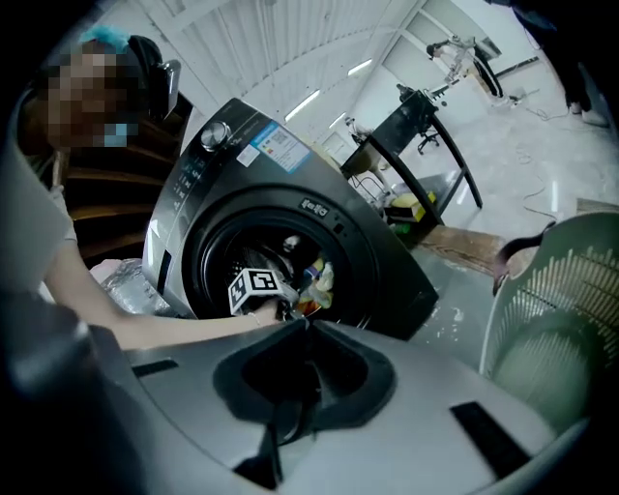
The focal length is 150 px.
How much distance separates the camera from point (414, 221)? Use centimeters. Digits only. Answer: 70.3
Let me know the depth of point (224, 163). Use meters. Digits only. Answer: 0.239
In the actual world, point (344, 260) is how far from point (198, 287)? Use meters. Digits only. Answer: 0.369
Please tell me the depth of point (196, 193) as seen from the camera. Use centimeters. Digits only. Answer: 24.7
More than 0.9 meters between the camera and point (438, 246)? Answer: No
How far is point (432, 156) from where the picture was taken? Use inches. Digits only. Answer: 64.1
